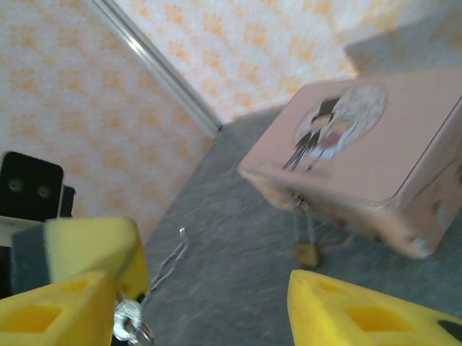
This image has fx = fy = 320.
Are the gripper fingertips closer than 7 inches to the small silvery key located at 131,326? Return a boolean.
true
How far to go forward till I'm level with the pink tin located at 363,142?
roughly 9.4 inches
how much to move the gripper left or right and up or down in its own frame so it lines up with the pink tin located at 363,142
right by 6.5 inches / down by 2.0 inches
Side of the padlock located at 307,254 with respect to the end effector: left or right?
right
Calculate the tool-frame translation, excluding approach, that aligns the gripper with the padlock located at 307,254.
right by 4.8 inches / down by 7.2 inches
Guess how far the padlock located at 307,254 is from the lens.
roughly 14.5 inches
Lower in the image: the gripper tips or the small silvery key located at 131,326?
the small silvery key located at 131,326
